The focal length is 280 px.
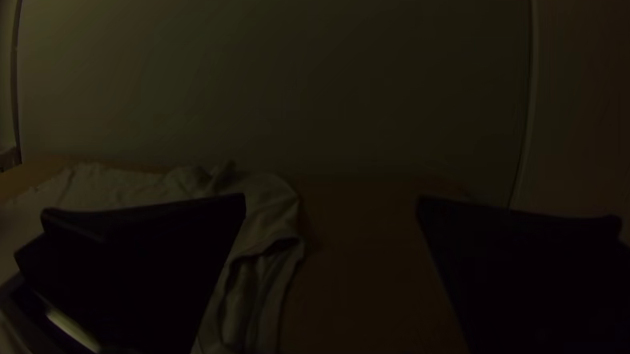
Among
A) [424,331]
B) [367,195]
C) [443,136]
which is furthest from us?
[443,136]

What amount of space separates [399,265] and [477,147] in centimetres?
44.2

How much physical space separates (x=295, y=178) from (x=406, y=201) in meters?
0.225

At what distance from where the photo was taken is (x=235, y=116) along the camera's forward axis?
0.567m

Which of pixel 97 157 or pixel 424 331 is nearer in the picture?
pixel 424 331

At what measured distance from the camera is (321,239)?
356 mm

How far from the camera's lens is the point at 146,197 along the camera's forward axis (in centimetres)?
43.5

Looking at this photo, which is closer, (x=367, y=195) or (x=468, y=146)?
(x=367, y=195)

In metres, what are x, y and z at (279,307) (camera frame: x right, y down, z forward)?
(-0.035, 0.128, 0.246)

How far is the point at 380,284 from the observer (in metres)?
0.274

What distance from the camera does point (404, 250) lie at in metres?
0.328

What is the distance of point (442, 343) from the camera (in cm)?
19.1

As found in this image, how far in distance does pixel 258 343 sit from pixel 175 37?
60.3 cm

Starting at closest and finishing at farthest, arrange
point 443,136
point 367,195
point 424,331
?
point 424,331 < point 367,195 < point 443,136

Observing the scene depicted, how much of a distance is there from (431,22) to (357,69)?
0.660ft

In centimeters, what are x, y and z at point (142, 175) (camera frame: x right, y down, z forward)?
(-38.1, 1.2, 52.6)

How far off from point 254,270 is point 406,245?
0.623 feet

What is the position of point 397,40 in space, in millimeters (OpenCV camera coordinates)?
(171, -280, 502)

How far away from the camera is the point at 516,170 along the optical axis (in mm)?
609

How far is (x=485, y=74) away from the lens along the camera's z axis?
1.713ft

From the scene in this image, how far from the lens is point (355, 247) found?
13.30 inches

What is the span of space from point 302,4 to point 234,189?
1.284 feet

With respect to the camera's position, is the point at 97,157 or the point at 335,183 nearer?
the point at 335,183
